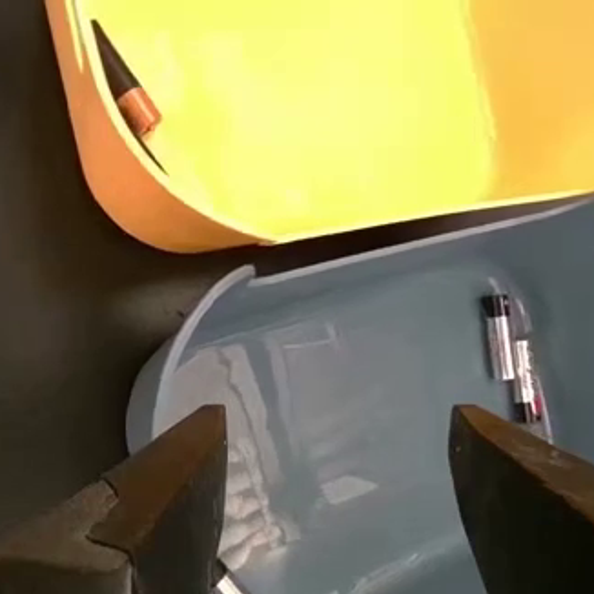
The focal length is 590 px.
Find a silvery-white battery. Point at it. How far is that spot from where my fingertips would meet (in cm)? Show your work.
Where the fingertips would meet: pixel (333, 429), depth: about 10.9 cm
Silvery-white battery: pixel (496, 303), depth: about 33.0 cm
Forward = object depth - fingertip depth = 33.0 - 10.9 = 22.1 cm
Right of the fingertips: about 11.3 cm
Down from the fingertips: about -3.3 cm
Distance = sqrt(forward^2 + right^2 + down^2) = sqrt(22.1^2 + 11.3^2 + (-3.3)^2) = 25.0 cm
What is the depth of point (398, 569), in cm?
29.8
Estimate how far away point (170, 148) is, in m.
0.25
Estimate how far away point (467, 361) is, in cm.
32.7
